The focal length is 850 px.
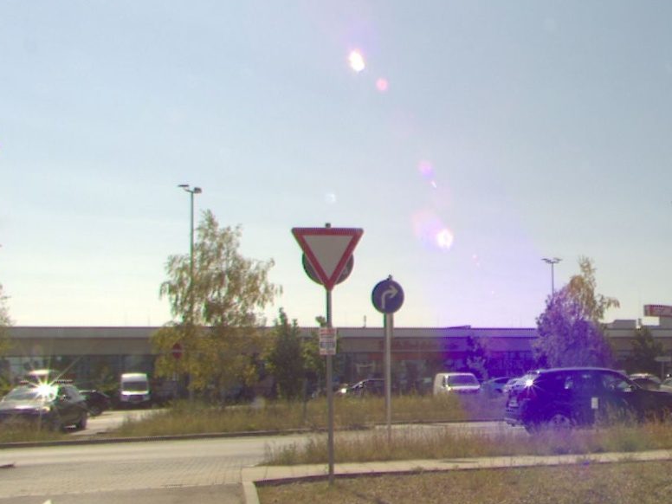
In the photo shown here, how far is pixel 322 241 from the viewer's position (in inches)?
406

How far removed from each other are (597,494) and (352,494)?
9.05 feet

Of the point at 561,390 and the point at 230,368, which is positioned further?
the point at 230,368

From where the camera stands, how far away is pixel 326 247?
10.3 meters

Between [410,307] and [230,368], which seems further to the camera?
[230,368]

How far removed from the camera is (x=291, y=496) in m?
9.39

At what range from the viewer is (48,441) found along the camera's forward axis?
20361mm

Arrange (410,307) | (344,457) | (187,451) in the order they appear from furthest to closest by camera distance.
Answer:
(187,451), (410,307), (344,457)

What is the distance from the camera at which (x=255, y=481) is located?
10.7m

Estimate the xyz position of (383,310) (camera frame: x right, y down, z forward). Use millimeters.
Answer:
(856, 996, 15280)

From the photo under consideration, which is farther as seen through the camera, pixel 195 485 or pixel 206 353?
pixel 206 353

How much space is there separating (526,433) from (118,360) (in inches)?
2695

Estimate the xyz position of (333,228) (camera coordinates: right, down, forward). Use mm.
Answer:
(4, -263, 10638)

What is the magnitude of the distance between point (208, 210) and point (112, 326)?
40692 millimetres

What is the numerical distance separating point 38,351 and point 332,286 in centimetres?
7251

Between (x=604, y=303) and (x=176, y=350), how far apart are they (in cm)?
1770

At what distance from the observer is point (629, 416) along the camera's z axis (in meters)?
15.5

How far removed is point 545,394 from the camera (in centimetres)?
1758

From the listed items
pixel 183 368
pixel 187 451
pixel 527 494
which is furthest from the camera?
pixel 183 368

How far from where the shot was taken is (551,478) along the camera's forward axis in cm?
976

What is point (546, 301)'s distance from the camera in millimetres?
42163

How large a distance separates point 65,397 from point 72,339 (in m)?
52.5

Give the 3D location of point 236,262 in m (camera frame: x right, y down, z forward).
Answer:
(-3.92, 0.52, 37.14)
